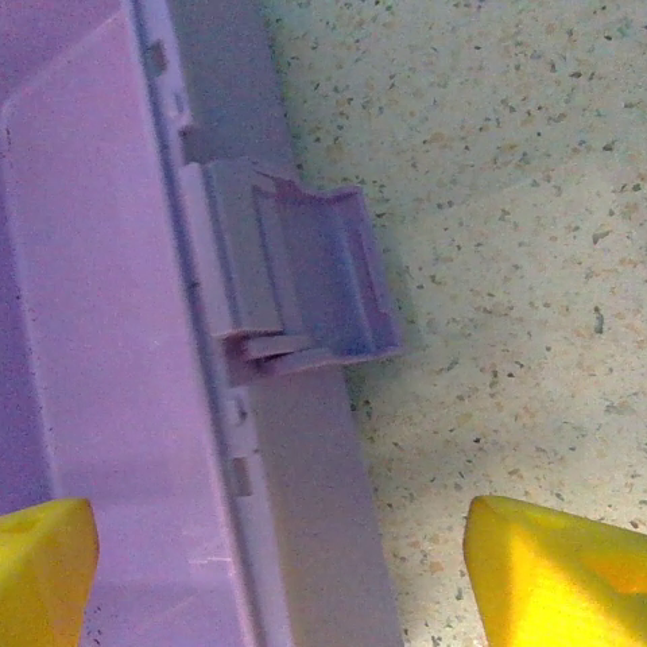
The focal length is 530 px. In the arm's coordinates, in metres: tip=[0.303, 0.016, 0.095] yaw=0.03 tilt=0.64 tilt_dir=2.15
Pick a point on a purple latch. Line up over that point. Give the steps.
Purple latch: pixel (303, 276)
Spot straight below the gripper: (346, 473)
Offset right in the picture: about -0.010 m
Offset up in the picture: about 0.052 m
Picture right, in the arm's axes = (cos(yaw), sin(yaw)) = (cos(0.03), sin(0.03)) = (1.000, 0.030)
Picture up, in the arm's axes = (-sin(yaw), cos(yaw)) = (-0.030, 1.000)
Move = offset right * picture right + offset up * picture up = -0.010 * (1.000, 0.030) + 0.052 * (-0.030, 1.000) = (-0.012, 0.052) m
Target = tip + move = (0.303, 0.016) + (-0.012, 0.052) = (0.291, 0.068) m
Distance to move = sqrt((-0.012)^2 + 0.052^2) = 0.053 m
Already lined up (within 0.02 m)? 0.053 >= 0.02, so no
